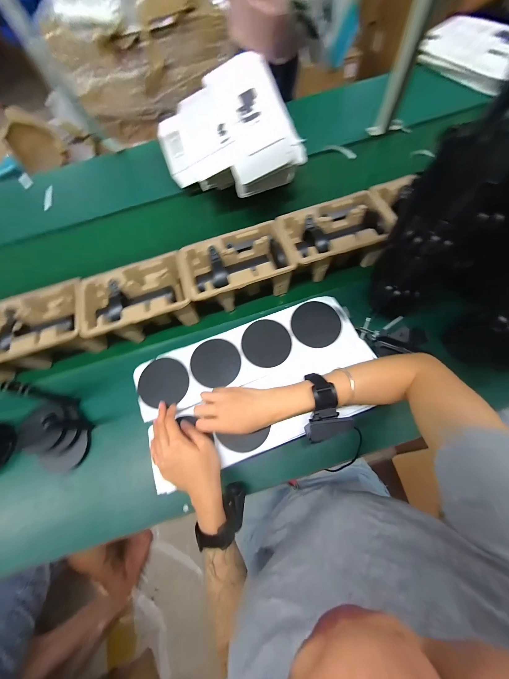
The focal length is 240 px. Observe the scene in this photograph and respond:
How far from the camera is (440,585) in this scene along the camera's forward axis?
6.58 inches

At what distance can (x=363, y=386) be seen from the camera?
13.65 inches

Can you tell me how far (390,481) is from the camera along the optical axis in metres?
0.700

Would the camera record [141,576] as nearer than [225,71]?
No

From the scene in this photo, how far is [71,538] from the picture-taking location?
459mm

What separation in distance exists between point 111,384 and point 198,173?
617 mm

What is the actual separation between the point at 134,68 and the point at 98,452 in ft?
6.819

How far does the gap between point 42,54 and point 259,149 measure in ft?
1.979

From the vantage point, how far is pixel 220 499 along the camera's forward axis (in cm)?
34.9

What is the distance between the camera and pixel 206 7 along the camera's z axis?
1.212 m

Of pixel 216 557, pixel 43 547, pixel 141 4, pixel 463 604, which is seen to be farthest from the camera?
pixel 141 4

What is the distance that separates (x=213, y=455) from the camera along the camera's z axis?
1.176ft

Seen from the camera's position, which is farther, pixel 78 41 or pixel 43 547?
pixel 78 41

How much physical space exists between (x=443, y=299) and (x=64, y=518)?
32.65 inches

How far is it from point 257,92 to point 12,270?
3.940ft

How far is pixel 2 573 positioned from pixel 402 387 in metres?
0.720

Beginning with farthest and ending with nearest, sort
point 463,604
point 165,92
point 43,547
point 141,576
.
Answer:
point 165,92 → point 141,576 → point 43,547 → point 463,604

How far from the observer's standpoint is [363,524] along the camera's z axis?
24.2cm

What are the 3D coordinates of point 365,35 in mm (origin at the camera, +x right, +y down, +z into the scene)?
(752, -2061, 1599)

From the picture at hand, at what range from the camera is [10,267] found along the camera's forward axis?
1025 millimetres

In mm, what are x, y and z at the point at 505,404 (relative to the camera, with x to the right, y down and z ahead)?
(481, 123, 450)

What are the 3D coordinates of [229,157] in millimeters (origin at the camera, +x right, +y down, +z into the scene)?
(-66, -485, 629)
